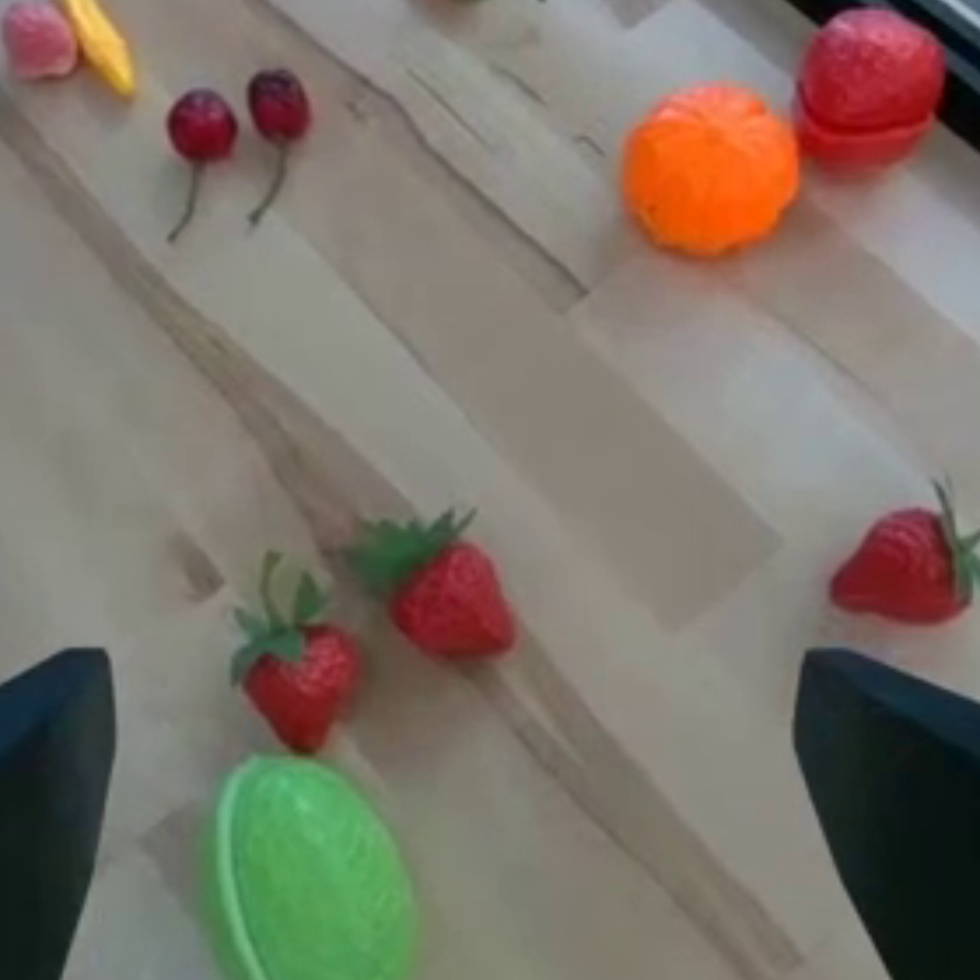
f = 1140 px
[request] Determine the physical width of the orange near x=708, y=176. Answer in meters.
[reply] 0.050 meters
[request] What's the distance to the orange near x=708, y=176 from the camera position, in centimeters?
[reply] 33.4 centimeters
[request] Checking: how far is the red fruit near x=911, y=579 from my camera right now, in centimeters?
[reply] 29.7 centimeters
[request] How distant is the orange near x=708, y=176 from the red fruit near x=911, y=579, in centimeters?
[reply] 12.8 centimeters
